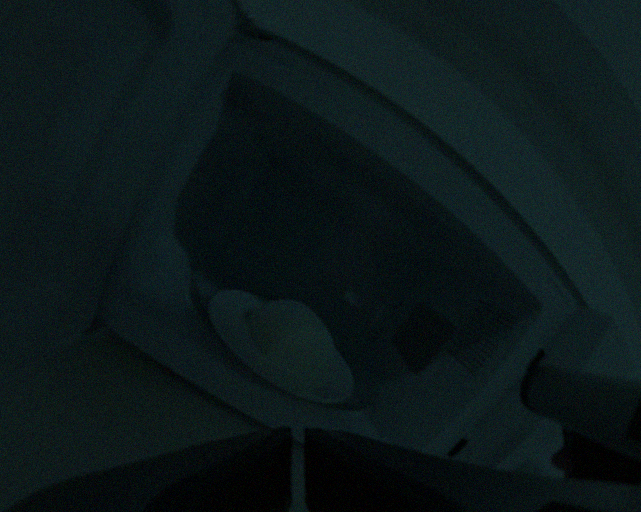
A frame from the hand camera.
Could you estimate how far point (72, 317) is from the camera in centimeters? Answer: About 12.4 cm.
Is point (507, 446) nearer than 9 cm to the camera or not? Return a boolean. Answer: False
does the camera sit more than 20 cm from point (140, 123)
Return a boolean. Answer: False
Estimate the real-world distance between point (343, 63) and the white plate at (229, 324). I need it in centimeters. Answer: About 20.2 cm.
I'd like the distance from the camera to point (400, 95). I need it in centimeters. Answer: About 15.3 cm.
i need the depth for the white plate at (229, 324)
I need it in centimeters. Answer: About 20.4 cm.
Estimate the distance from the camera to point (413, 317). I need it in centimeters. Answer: About 33.3 cm.
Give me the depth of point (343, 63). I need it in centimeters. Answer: About 14.6 cm.
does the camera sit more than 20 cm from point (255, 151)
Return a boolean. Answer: True
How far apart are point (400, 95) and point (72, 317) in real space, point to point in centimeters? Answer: About 24.8 cm.
